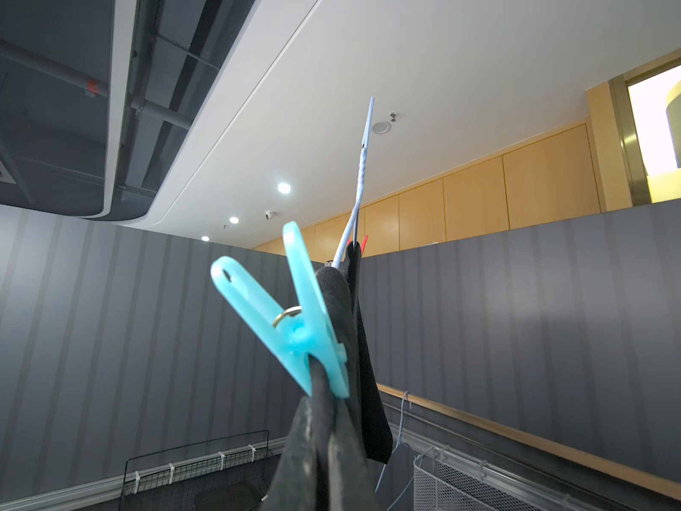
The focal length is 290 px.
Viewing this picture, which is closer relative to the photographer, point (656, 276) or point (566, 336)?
point (656, 276)

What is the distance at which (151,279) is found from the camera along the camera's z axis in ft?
2.354

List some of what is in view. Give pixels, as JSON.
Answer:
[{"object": "teal clothespin", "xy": [287, 309]}]

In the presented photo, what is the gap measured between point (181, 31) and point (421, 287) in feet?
7.199

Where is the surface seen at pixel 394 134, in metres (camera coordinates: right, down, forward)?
(0.400, -0.856, 2.180)

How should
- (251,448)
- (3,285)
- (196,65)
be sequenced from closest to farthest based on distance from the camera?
(3,285)
(251,448)
(196,65)

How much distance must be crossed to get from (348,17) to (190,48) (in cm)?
129.8

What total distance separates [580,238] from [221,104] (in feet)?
6.677

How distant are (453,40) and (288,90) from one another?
0.940 m

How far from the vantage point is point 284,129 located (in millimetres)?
2097

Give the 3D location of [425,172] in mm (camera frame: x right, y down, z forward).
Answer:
(778, -724, 2690)

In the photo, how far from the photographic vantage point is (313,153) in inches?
94.56

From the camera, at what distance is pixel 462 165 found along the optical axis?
2578mm

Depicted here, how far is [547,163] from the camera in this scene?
211.3cm

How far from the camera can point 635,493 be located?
48.8 cm

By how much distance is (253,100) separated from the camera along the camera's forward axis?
1839 millimetres

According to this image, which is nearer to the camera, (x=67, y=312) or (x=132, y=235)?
(x=67, y=312)

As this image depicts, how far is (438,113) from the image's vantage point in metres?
1.958
